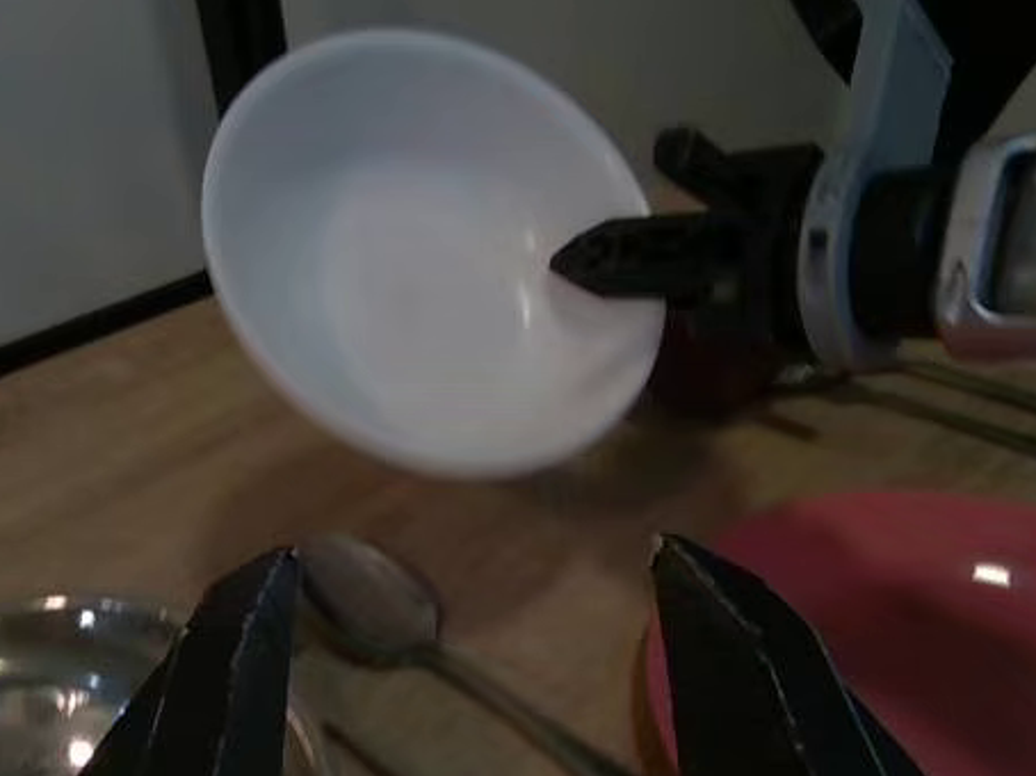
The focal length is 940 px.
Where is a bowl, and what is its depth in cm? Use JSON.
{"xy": [398, 181], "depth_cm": 33.2}
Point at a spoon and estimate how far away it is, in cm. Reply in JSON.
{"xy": [377, 605], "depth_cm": 33.2}
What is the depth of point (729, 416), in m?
0.449
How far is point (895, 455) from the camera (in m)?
0.415
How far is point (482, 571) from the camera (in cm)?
36.5
